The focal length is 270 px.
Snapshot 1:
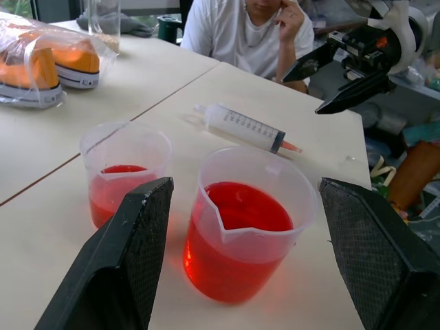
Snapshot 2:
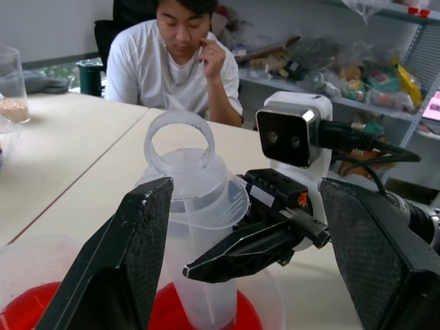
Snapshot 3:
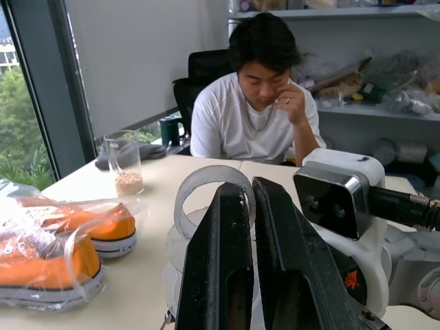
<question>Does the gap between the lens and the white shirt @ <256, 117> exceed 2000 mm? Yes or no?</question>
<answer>No</answer>
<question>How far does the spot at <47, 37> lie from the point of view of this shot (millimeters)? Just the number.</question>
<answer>885</answer>
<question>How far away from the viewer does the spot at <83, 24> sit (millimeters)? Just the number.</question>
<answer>933</answer>
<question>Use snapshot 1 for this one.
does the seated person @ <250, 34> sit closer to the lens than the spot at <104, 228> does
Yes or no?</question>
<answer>No</answer>
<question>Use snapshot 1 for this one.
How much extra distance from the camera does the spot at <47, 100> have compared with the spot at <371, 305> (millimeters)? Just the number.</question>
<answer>312</answer>
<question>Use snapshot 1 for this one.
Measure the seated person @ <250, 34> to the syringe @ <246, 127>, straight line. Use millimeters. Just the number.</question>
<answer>639</answer>
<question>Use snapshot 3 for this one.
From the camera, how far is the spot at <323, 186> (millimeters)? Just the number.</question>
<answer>153</answer>
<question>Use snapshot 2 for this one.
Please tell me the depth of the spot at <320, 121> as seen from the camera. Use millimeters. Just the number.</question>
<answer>177</answer>
